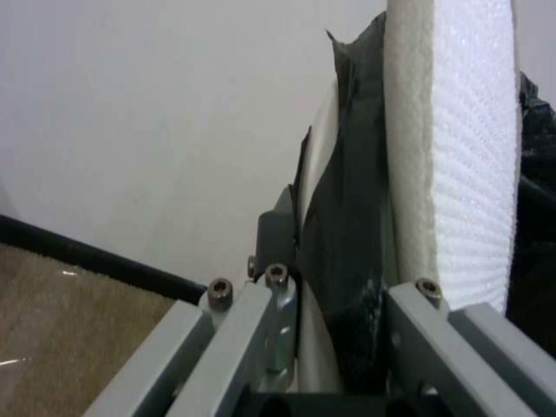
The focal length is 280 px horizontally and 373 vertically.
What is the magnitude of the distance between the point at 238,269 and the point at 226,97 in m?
0.297

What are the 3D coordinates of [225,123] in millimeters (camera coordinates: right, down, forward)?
(-81, -99, 447)

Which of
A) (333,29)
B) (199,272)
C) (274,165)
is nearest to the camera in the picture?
(333,29)

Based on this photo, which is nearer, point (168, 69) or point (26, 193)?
point (168, 69)

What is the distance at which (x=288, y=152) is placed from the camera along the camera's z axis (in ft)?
1.554

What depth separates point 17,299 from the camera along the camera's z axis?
519mm

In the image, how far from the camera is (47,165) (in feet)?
1.581

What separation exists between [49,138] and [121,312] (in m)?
0.280

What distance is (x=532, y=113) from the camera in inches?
6.70

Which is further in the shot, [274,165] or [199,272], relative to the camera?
[199,272]

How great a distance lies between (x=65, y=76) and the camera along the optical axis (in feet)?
1.337

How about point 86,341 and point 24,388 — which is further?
point 86,341

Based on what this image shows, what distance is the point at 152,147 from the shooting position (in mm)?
467

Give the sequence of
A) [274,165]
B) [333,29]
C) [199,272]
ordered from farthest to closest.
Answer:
[199,272] → [274,165] → [333,29]

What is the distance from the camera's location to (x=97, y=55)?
0.394m

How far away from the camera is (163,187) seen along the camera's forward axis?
508 mm

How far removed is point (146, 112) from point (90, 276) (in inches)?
13.02

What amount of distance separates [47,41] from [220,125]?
242 mm

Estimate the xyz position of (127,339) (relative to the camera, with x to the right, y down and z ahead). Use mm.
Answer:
(-297, 196, 562)

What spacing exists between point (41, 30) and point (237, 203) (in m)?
0.331

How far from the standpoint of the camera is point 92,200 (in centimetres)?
52.1

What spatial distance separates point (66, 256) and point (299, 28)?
0.564 m

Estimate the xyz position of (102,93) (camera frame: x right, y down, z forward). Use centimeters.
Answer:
(-26.0, -12.7, 42.1)
